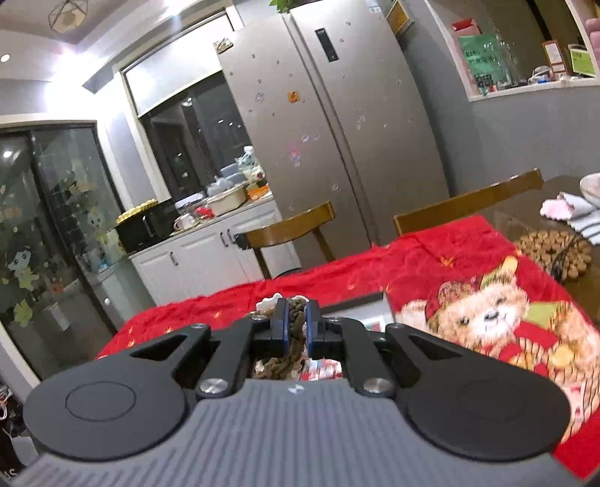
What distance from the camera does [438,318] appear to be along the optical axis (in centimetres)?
31.3

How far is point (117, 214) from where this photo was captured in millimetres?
2151

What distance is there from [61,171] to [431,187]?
2.58m

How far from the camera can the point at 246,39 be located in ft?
3.83

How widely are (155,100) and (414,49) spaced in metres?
2.06

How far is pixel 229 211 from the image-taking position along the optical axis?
189.7cm

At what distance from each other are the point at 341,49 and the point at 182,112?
59.99 inches

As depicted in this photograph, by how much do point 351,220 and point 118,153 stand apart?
216.1 centimetres

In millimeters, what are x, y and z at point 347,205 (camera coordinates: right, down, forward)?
(259, -166, 1418)

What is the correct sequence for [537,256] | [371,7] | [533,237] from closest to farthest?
[537,256] < [533,237] < [371,7]

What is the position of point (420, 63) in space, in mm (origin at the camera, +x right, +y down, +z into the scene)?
(652, -918, 1161)

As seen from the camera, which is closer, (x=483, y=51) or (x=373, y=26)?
(x=483, y=51)

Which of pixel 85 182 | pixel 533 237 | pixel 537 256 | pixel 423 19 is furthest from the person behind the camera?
pixel 85 182

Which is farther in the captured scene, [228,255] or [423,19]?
[228,255]

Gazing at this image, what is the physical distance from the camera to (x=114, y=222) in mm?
2080

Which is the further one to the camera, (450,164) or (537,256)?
(450,164)

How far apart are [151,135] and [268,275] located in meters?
1.82

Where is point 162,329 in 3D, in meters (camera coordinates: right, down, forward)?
(-0.317, 0.217, 0.584)

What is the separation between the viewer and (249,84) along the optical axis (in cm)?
124.5

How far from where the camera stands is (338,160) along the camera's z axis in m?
1.35

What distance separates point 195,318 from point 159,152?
6.995ft

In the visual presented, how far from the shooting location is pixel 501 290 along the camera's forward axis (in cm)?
29.3

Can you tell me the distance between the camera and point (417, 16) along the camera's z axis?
929 mm
